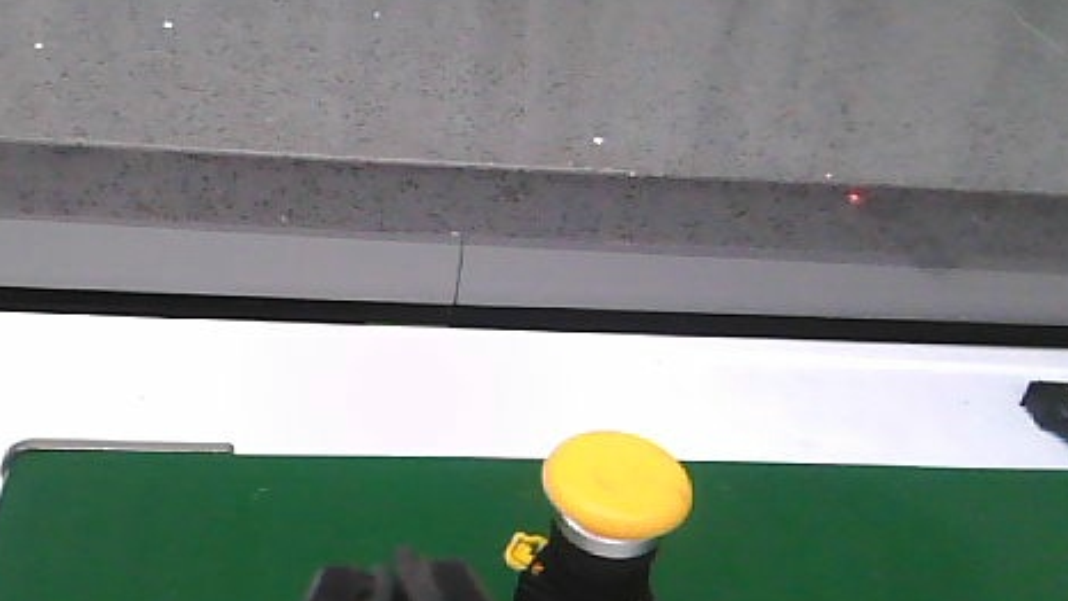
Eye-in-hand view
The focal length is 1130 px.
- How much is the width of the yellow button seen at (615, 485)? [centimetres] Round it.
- 4 cm
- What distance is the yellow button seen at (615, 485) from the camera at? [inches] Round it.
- 11 in
